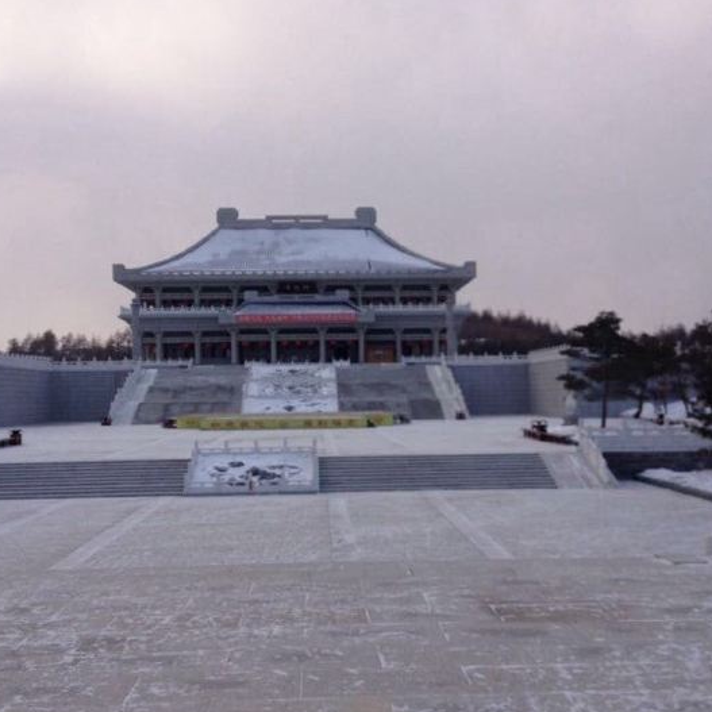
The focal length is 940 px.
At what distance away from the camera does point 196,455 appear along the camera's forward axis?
903 inches

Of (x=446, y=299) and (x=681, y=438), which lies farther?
(x=446, y=299)

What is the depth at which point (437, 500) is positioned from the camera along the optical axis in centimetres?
1965

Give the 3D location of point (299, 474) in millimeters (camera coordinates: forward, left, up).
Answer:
(22046, 1333, -2794)

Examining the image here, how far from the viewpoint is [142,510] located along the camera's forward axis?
18907mm

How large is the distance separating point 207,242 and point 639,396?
38.5m

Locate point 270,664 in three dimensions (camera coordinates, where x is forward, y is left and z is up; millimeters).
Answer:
(7206, 654, -2367)

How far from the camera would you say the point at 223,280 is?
59.9 metres

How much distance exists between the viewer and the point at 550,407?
46.4 m

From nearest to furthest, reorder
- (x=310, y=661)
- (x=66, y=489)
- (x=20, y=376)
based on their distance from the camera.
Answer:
(x=310, y=661) < (x=66, y=489) < (x=20, y=376)

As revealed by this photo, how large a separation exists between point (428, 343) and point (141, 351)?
18093 mm

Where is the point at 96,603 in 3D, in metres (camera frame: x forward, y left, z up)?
(9.50, 2.62, -2.50)

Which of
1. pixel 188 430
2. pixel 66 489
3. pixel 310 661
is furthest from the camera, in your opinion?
pixel 188 430

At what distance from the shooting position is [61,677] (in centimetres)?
699

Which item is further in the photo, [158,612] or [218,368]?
[218,368]

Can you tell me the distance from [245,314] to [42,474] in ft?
111

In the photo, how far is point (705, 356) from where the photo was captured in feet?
77.8

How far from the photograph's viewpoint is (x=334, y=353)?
5934 centimetres

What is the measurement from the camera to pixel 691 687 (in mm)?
6536

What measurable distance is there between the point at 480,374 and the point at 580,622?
4255cm

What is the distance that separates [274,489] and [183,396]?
2458 centimetres

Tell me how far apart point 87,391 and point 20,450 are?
2217 cm

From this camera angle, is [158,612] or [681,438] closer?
[158,612]
